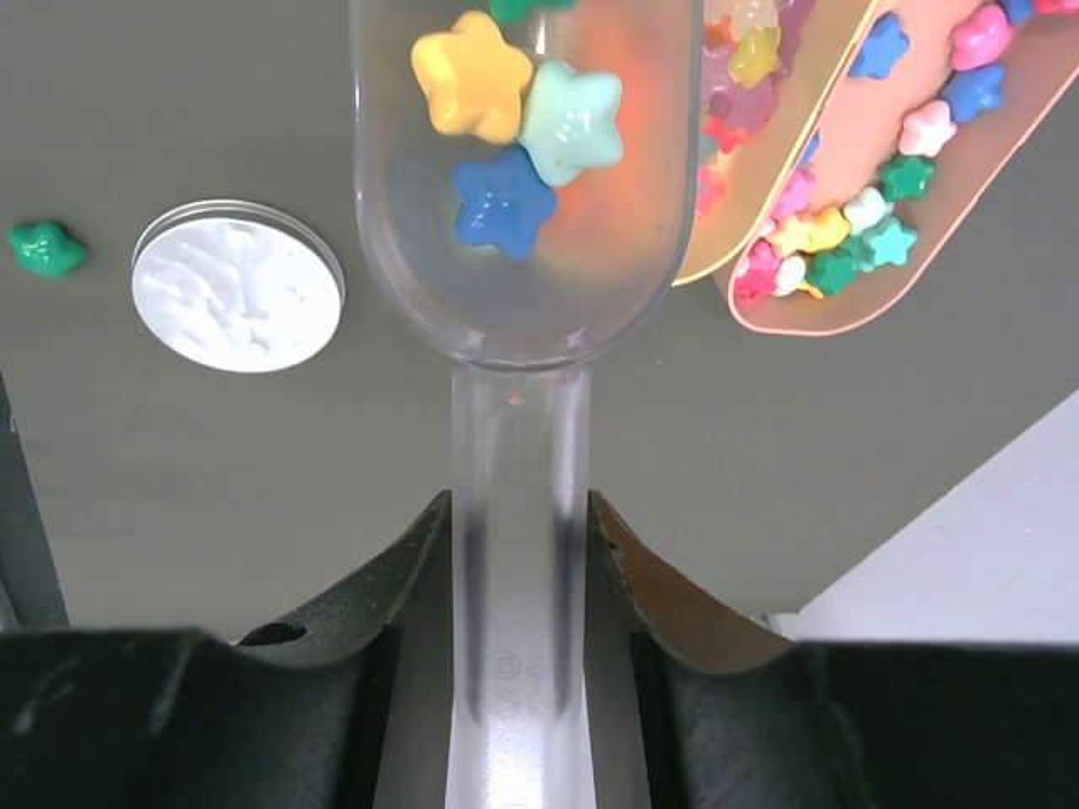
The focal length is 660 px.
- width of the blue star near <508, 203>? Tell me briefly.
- Best guess: 15 mm.
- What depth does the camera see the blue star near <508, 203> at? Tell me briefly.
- It's 103 mm away.
